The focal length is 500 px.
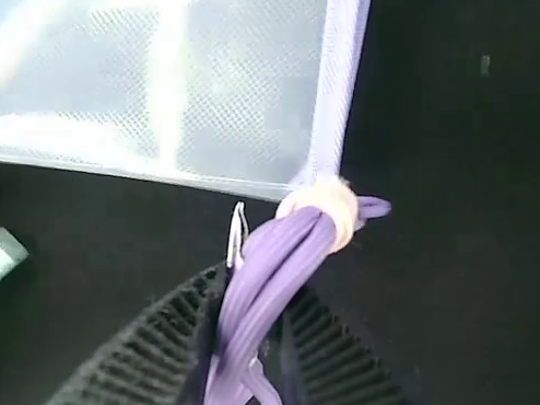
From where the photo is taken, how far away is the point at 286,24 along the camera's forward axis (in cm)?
22.1

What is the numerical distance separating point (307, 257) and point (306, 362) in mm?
28

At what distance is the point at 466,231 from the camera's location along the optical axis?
24.9cm

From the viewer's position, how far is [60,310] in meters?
0.260

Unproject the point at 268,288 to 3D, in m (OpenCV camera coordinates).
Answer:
(0.000, 0.020, 0.116)

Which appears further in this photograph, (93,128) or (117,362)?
(93,128)

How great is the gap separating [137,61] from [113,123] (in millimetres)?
30

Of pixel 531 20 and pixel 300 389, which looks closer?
pixel 300 389

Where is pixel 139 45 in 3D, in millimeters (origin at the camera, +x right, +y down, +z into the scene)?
(-59, -70, 225)

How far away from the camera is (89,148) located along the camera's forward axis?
0.779ft

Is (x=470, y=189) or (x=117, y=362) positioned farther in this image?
(x=470, y=189)

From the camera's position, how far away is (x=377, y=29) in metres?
0.226

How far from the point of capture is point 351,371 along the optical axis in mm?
95

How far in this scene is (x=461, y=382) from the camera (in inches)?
10.36

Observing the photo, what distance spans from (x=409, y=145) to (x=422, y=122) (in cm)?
1.2

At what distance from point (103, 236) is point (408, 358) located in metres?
0.170

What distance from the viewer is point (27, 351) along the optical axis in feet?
0.870

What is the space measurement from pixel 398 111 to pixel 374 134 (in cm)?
1.5

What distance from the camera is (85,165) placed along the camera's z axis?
0.786ft

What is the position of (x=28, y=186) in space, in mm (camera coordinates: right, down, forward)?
(-118, -8, 245)
